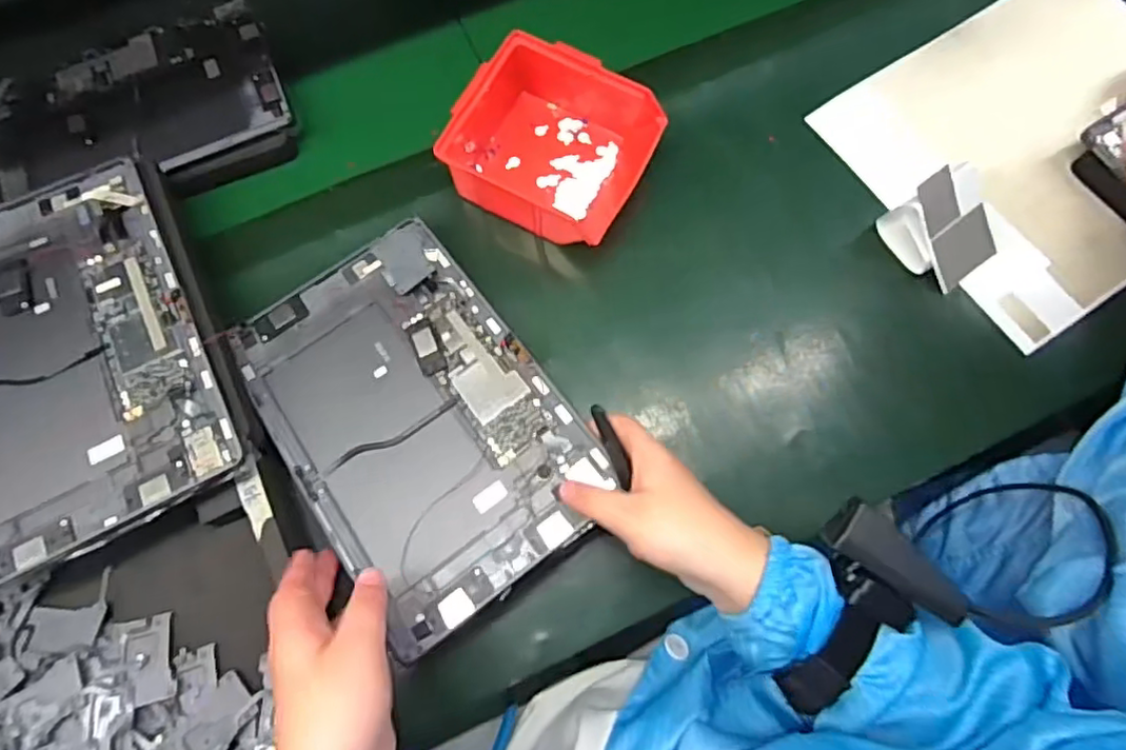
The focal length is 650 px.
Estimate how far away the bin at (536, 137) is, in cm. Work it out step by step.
Opposite edges: (459, 96), (637, 186)
True size ~ 15.3 cm
Size in pixels = sqrt((637 - 459)**2 + (186 - 96)**2) = 199 px
Depth = focal length * true size / size in pixels = 650 * 15.3 / 199 = 50.0 cm
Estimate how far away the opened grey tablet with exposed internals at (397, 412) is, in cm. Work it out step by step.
Opposite edges: (315, 276), (524, 577)
True size ~ 24.2 cm
Size in pixels = sqrt((524 - 315)**2 + (577 - 276)**2) = 366 px
Depth = focal length * true size / size in pixels = 650 * 24.2 / 366 = 43.0 cm
